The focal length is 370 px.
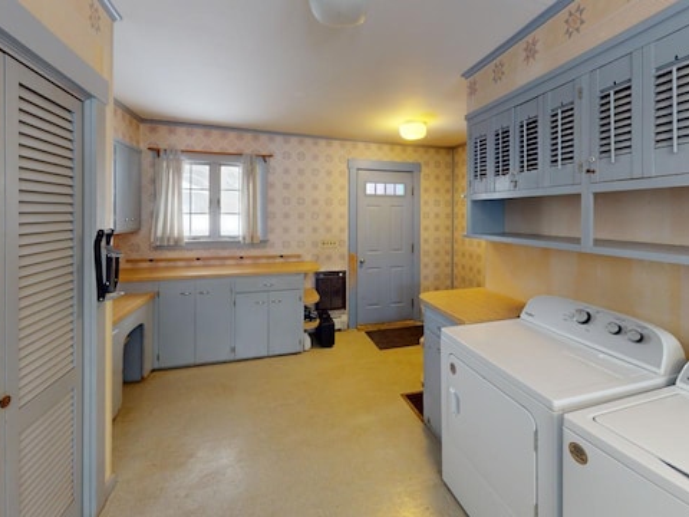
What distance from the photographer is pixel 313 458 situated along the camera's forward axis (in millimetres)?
2307

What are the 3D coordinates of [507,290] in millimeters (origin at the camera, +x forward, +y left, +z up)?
(2587, -1193, -235)

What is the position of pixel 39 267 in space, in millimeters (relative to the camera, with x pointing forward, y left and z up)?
(1501, 1145, -35)

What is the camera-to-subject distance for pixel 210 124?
4284 millimetres

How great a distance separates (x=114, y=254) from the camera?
185 cm

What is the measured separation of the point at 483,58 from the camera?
2.45m

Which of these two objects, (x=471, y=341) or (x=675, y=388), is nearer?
(x=675, y=388)

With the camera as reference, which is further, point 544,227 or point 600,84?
point 544,227

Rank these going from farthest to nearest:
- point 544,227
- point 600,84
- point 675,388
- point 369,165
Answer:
point 369,165 → point 544,227 → point 600,84 → point 675,388

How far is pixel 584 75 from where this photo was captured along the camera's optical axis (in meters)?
1.58

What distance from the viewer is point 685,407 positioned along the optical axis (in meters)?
1.09

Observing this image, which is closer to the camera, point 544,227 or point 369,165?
point 544,227

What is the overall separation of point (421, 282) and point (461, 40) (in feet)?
11.4

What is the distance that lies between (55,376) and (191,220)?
2983 millimetres

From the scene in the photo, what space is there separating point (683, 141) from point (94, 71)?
244 cm

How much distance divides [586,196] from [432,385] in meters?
1.48

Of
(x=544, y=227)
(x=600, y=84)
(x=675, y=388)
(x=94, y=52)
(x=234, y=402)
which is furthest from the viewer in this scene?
(x=234, y=402)

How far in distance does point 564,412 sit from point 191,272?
3567 mm

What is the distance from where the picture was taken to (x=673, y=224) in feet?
4.89

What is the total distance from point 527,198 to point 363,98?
169 centimetres

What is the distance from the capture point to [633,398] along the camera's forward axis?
3.84ft

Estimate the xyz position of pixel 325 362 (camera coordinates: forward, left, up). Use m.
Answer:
(3.84, 0.18, -1.08)

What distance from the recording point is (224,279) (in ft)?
12.6
